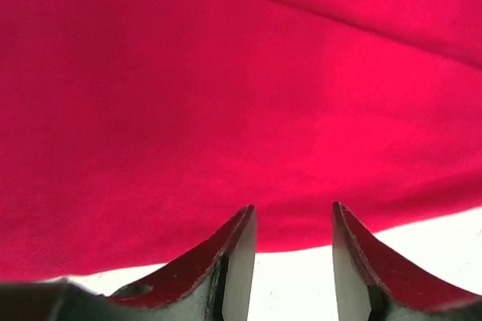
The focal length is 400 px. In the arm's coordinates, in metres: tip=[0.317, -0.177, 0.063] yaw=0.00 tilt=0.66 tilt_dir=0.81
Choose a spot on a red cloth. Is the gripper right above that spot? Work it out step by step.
Red cloth: at (175, 74)
Where the gripper would land: (239, 161)
Error right in the image ≈ -0.026 m
Error up in the image ≈ 0.046 m
Image right, in the arm's axes = (cos(yaw), sin(yaw)) = (cos(0.00), sin(0.00)) = (1.000, 0.000)
Image up, in the arm's axes = (-sin(yaw), cos(yaw)) = (0.000, 1.000)
Move = error right * image right + error up * image up = -0.026 * (1.000, 0.000) + 0.046 * (0.000, 1.000) = (-0.026, 0.046) m
Target = tip + move = (0.317, -0.177) + (-0.026, 0.046) = (0.291, -0.131) m
Distance to move = sqrt((-0.026)^2 + 0.046^2) = 0.053 m
Lined up (within 0.02 m)? 0.053 >= 0.02, so no
